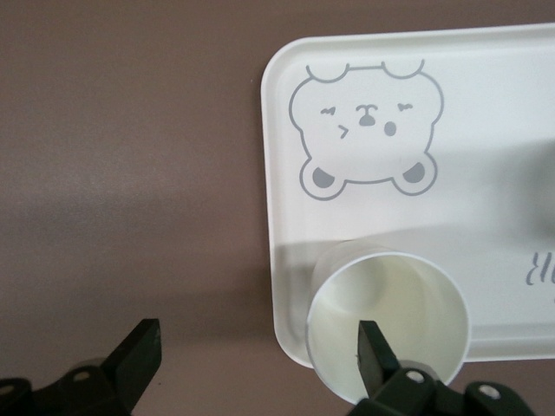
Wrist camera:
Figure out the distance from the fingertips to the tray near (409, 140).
about 0.161 metres
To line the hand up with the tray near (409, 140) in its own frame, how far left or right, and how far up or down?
0.098 metres to the right, 0.105 metres up
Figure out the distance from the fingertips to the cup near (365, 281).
about 0.102 metres
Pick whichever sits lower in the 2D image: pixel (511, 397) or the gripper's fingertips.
pixel (511, 397)
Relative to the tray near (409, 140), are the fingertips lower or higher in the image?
lower
